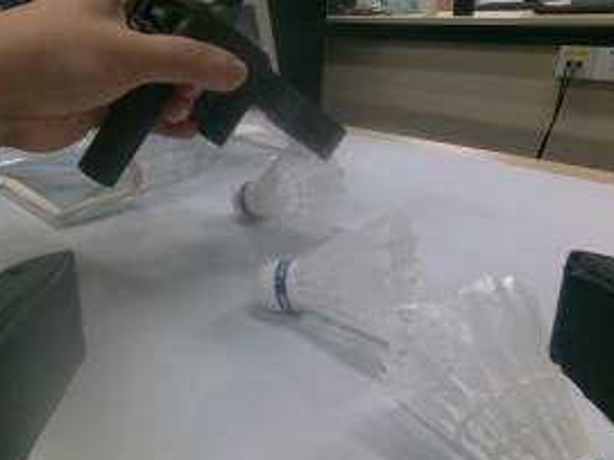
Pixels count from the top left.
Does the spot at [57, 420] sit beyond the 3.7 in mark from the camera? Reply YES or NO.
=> YES
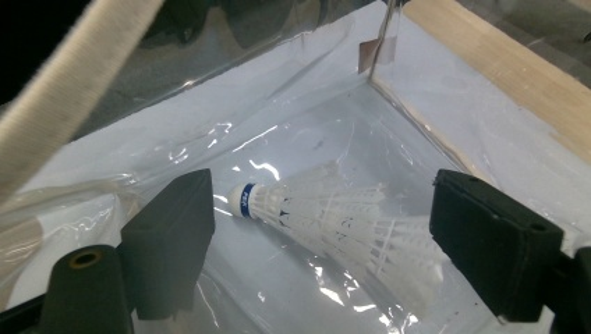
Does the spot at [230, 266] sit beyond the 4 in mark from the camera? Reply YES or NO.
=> YES
